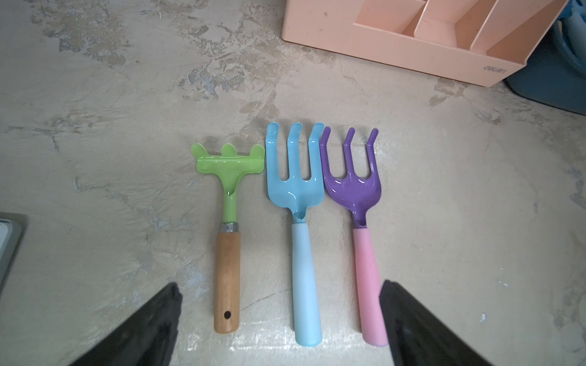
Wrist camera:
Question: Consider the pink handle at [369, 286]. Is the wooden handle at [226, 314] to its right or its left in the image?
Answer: left

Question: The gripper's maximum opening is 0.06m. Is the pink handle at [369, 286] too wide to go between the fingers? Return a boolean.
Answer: false

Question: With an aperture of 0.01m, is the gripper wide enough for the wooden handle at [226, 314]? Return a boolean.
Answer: false

